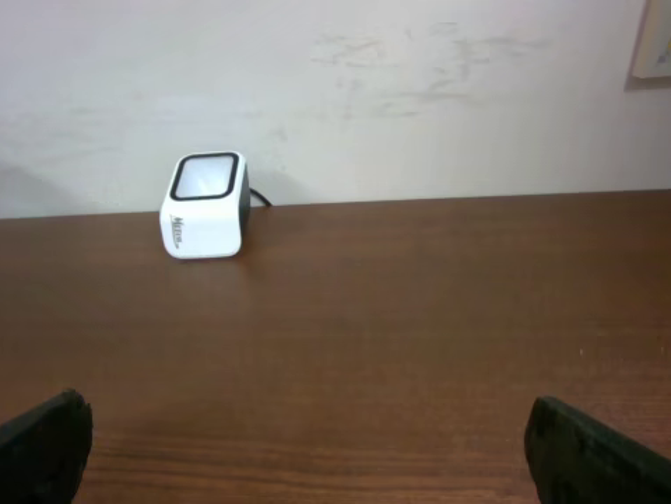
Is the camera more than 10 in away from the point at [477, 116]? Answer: yep
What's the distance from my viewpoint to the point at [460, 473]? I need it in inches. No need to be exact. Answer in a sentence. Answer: The point at [460, 473] appears at a camera distance of 11 in.
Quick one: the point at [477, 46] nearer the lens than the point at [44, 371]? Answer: nope
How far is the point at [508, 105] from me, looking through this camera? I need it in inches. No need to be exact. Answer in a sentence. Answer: From the viewpoint of this photo, the point at [508, 105] is 22 in away.
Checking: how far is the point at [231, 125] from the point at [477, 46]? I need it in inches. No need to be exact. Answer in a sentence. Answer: The Euclidean distance from the point at [231, 125] to the point at [477, 46] measures 12 in.
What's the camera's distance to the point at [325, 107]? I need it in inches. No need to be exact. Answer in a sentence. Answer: In camera coordinates, the point at [325, 107] has a depth of 22 in.
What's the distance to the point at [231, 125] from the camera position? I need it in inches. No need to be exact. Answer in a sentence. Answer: The point at [231, 125] lies at roughly 23 in from the camera.
